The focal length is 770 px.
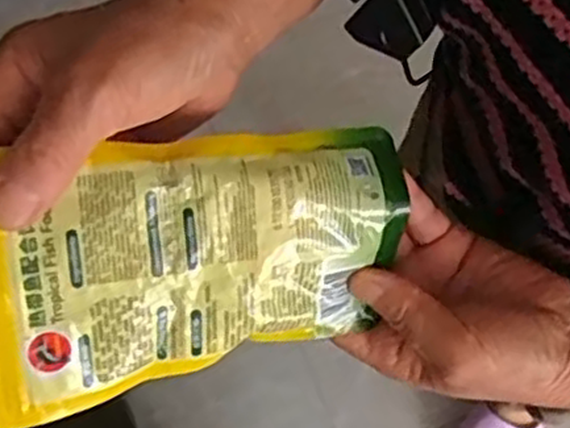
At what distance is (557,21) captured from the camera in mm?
267

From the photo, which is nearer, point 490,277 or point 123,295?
point 123,295

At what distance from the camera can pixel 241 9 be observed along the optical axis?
0.296 meters

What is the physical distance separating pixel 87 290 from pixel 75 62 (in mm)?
83

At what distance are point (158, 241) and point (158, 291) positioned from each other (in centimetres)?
2.0

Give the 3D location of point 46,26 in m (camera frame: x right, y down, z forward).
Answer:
(-0.087, -0.069, 0.288)

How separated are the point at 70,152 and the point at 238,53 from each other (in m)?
0.078

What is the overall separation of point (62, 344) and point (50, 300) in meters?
0.018

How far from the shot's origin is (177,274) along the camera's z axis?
0.301 metres

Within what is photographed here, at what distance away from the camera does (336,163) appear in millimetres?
317

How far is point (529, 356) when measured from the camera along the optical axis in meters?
0.316

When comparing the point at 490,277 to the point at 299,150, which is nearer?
the point at 299,150

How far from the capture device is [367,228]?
1.060 feet

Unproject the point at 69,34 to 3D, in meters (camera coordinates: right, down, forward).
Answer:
(-0.078, -0.065, 0.284)

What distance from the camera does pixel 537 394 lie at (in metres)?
0.324

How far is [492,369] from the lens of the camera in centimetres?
31.7

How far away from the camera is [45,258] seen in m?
0.287

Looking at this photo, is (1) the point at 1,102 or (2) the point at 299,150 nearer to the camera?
(1) the point at 1,102

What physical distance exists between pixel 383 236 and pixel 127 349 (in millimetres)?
114

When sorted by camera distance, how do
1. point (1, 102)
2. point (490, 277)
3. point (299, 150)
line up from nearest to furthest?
point (1, 102) → point (299, 150) → point (490, 277)

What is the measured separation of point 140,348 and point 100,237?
0.048 m

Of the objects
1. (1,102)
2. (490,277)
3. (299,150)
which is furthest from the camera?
(490,277)

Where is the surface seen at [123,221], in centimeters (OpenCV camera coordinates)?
(-5.9, 0.3, 29.0)
